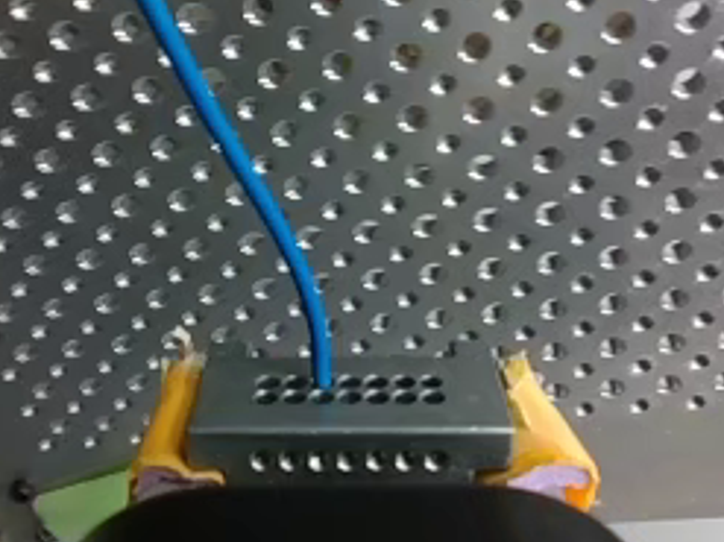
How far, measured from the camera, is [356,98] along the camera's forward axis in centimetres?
27.1

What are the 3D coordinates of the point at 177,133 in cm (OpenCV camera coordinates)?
(-5.9, -4.4, 28.2)

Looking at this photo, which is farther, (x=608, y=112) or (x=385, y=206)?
(x=385, y=206)

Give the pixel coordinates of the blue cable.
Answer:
(209,112)

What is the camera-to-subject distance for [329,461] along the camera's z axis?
11.4 centimetres

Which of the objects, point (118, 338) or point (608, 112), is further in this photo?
point (118, 338)

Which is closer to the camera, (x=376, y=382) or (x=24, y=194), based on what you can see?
(x=376, y=382)

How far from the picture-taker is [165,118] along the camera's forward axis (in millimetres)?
279

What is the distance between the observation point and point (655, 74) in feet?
0.86

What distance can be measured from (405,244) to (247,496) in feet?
0.73

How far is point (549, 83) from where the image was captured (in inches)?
10.46

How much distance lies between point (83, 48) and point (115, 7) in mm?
18

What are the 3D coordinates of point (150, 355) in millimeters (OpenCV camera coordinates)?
(-82, 33, 340)

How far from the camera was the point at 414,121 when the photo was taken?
27.9 cm

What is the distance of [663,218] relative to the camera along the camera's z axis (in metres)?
0.29

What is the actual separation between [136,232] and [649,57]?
0.18 meters

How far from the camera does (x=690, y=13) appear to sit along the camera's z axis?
25.4 cm
